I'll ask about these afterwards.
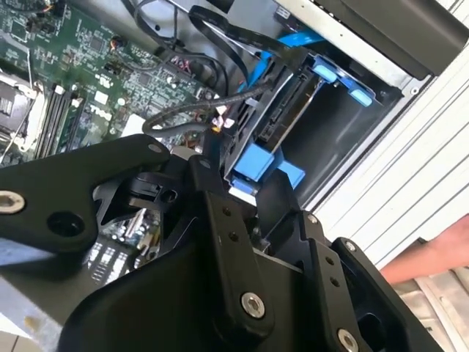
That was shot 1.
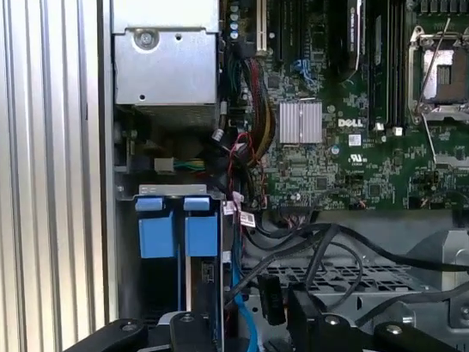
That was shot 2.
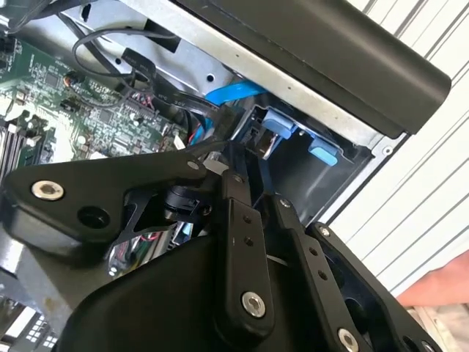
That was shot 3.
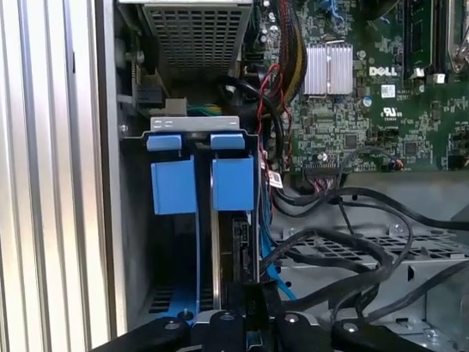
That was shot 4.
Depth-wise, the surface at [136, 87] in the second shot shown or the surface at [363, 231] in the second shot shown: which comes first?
surface at [136, 87] in the second shot shown
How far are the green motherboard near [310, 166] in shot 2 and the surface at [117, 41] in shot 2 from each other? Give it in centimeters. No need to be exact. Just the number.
23
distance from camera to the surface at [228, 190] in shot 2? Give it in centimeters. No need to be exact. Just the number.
31
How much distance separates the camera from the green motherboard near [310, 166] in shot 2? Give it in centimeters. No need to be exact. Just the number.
37
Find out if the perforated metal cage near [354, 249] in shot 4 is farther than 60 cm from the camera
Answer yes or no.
No.
